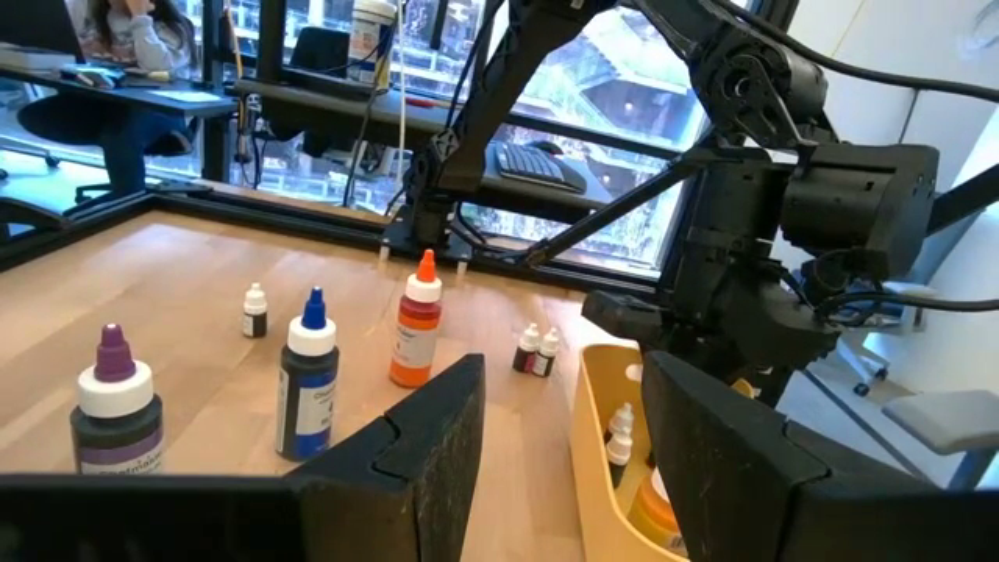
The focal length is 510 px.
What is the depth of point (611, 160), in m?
3.438
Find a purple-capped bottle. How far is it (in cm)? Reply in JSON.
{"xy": [117, 412], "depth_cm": 22.9}
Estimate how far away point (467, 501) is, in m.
0.087
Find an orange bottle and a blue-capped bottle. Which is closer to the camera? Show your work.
Orange bottle: pixel (417, 327), depth ≈ 41.5 cm
Blue-capped bottle: pixel (309, 383), depth ≈ 31.2 cm
Compare the depths: 31.2 < 41.5
Closer: blue-capped bottle
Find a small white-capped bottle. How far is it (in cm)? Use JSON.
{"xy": [253, 309], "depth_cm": 45.0}
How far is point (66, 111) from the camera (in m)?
2.023
